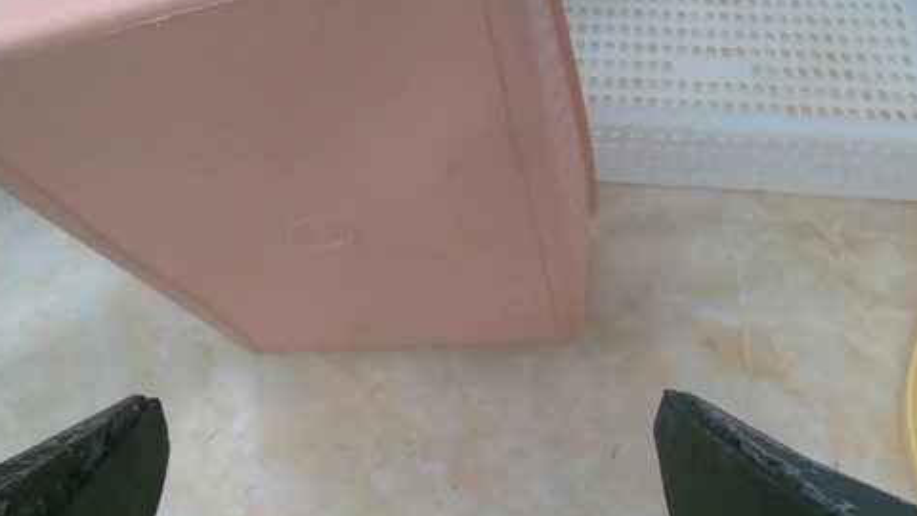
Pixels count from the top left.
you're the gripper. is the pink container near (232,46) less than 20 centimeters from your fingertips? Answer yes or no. Yes.
